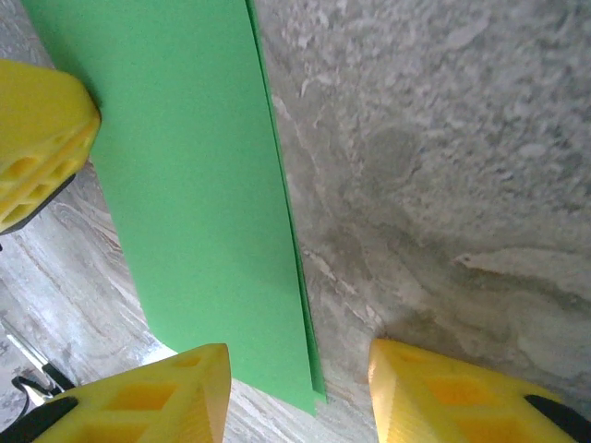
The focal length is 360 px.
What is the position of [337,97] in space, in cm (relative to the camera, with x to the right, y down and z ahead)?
(0.8, -2.5, 7.1)

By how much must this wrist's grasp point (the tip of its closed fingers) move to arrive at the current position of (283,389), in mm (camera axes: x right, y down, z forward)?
(-6, 26, 37)

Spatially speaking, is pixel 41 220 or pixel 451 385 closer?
pixel 451 385

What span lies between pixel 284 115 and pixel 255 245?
4.1 centimetres

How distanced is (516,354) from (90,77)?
145mm

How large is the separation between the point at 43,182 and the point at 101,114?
0.034 meters

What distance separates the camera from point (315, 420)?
12.7cm

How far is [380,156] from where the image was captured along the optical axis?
7.1cm

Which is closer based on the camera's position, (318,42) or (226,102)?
(318,42)

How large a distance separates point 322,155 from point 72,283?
23.1cm

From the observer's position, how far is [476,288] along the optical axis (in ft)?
0.231

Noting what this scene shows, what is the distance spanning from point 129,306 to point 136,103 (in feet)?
0.398

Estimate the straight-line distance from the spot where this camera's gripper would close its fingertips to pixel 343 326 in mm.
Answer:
14

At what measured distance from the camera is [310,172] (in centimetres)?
8.3

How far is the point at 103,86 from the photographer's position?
118 mm

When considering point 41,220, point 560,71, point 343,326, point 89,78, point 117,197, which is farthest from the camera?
point 41,220

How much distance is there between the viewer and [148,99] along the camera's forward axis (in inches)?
4.19

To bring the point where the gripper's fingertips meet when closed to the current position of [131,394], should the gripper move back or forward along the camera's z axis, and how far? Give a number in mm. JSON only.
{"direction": "back", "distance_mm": 23}

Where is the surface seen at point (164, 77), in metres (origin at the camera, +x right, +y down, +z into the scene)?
(-0.036, -0.040, 0.098)

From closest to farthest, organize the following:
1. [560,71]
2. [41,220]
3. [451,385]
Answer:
[560,71], [451,385], [41,220]

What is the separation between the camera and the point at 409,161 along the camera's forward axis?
68 mm

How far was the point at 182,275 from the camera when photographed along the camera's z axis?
14.1 centimetres

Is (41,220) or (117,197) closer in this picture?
(117,197)

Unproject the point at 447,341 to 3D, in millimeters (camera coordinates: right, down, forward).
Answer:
(34, 27, 80)

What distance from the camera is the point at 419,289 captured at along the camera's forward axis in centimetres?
7.8

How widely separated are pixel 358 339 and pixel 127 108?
0.100 meters

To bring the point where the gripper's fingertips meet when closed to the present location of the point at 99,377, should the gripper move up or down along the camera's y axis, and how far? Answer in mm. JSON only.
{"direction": "down", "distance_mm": 102}
